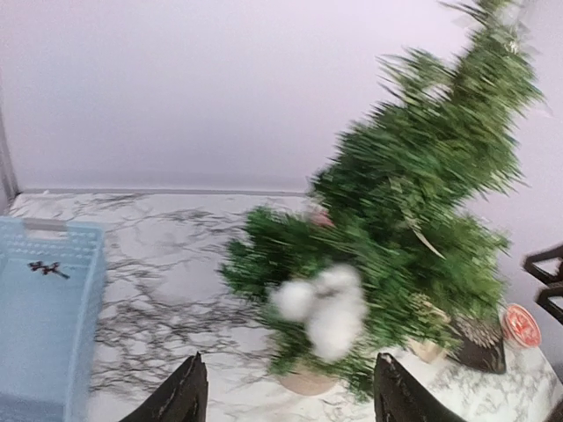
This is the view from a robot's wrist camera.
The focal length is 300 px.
**Question:** In the direction the fingers point, how far is the light blue basket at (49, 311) ahead of the jaws? Use inches.
**Answer:** 6.5in.

**Question:** Whether the light blue basket is to the gripper's right.
**Answer:** Nope

